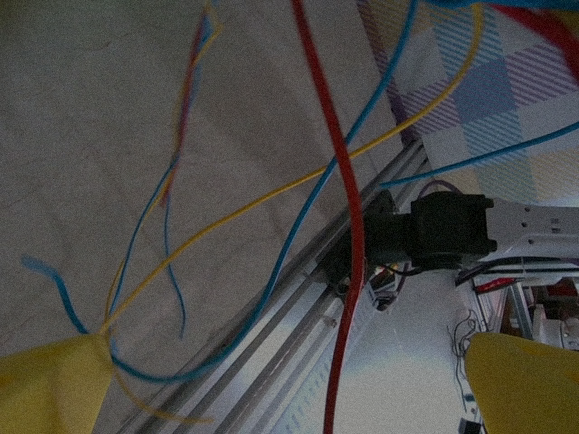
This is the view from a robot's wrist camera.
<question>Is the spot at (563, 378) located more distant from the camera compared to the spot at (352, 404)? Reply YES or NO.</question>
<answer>NO</answer>
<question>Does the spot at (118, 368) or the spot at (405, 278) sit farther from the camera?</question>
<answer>the spot at (405, 278)</answer>
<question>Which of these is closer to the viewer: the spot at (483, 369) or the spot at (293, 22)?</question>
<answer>the spot at (483, 369)</answer>
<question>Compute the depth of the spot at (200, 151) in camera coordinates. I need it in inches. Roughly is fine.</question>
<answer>around 12in</answer>
